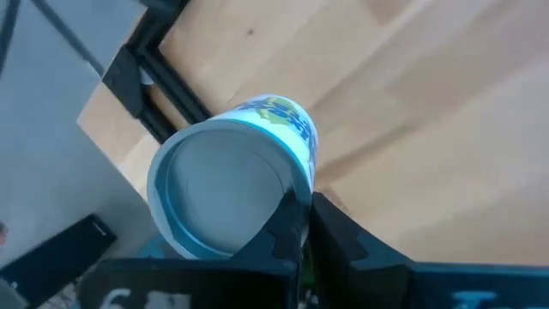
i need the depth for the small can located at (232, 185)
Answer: 11.2 cm
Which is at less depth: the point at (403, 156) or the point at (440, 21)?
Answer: The point at (440, 21)
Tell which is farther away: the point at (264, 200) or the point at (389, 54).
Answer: The point at (389, 54)
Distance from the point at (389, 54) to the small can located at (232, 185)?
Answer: 20.0 cm
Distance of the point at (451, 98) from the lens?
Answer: 23.7 cm
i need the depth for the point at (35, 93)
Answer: 170.9 cm
